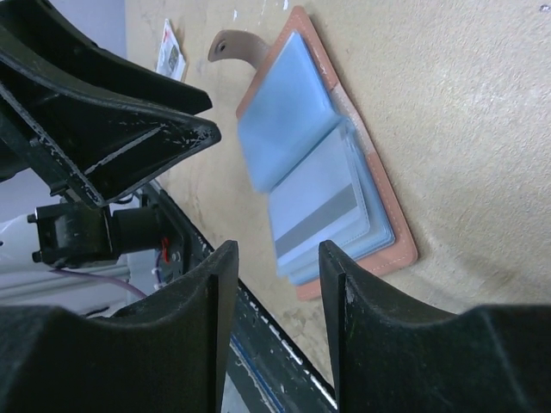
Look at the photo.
- So how far is the surface at column 376, row 58 from the surface at column 258, row 366?
- Approx. 267 millimeters.
- Quick one: depth of the surface at column 290, row 15?
- Approx. 206 millimeters.
- More than 300 millimeters between the camera and the surface at column 404, row 129? Yes or no?
- No.
- Identify whichever of the surface at column 258, row 366 and the surface at column 332, row 236 lies farther from the camera.
- The surface at column 258, row 366.
- How far is the surface at column 376, row 58 from me, looking through this camera?
- Approx. 166 millimeters.
- Say whether the surface at column 396, row 77 is located less than 80 millimeters from the camera that shot this. Yes or no?
- No.
- 400 millimeters — is the surface at column 273, row 167 closer than that to the camera? Yes or no?
- Yes.
